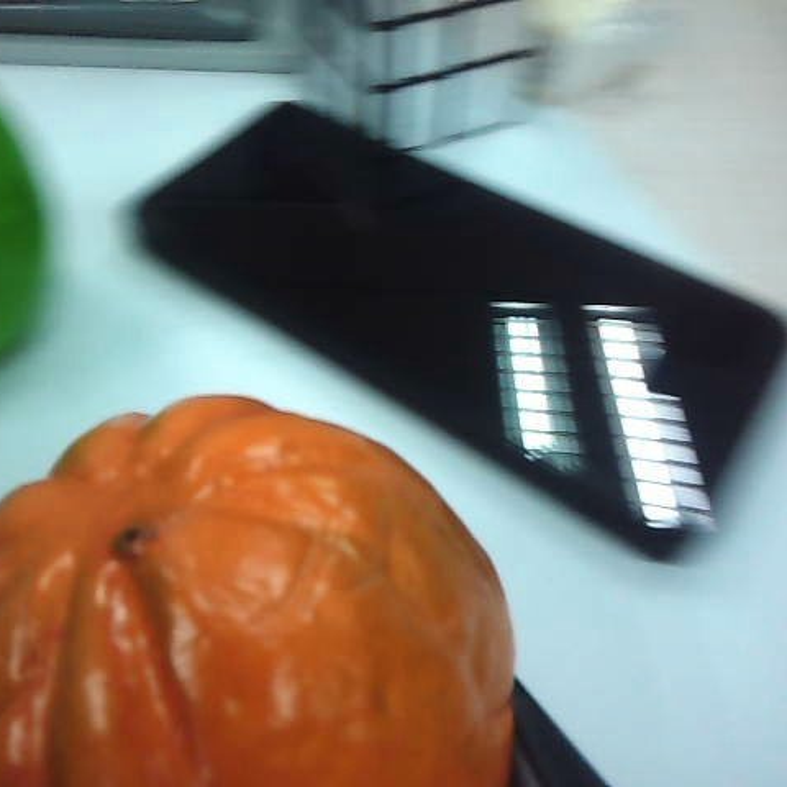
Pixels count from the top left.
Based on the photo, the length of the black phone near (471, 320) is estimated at one hundred sixty-five millimetres.
